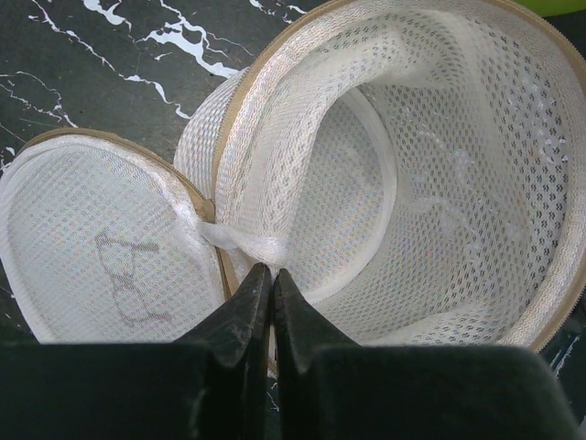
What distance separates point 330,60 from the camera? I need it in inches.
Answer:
6.1 inches
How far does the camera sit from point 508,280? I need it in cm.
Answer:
18.3 centimetres
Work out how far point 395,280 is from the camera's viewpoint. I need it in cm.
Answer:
23.3 centimetres
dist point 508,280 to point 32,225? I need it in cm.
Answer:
23.2 centimetres
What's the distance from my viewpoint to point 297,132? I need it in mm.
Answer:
138 millimetres
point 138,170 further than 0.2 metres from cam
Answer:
No
